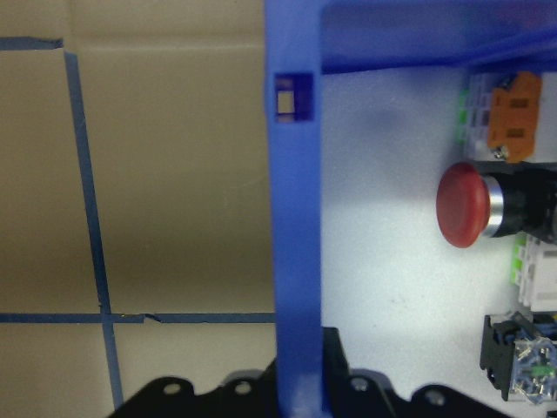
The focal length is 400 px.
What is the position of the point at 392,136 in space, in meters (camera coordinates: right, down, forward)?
(0.073, -0.048, 0.266)

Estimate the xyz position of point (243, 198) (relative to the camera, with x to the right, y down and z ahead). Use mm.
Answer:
(-33, -9, 344)

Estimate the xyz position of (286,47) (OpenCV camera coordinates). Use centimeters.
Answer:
(0.1, -3.8, 9.5)

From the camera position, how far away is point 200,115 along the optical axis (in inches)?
12.92

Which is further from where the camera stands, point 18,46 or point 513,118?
point 18,46

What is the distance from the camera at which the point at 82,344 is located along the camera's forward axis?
0.38 m

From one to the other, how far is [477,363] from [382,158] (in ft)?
0.58

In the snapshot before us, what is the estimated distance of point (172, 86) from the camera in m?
0.32

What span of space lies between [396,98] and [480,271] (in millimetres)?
137

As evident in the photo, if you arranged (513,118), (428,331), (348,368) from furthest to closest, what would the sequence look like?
(428,331), (513,118), (348,368)

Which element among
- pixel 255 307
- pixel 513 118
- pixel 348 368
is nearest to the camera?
pixel 348 368

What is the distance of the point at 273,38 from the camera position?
0.310 ft

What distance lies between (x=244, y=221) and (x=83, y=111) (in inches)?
6.28

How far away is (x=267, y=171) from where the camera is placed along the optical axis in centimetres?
33.8

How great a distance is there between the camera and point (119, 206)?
348mm

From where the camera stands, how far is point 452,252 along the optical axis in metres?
0.28

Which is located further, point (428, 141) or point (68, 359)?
point (68, 359)

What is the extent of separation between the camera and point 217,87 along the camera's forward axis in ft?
1.06

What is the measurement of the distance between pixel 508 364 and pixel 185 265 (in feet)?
0.86

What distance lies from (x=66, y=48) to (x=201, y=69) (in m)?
0.11

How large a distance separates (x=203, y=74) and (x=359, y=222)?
170 millimetres

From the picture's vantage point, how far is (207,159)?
336mm

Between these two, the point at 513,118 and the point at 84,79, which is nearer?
the point at 513,118
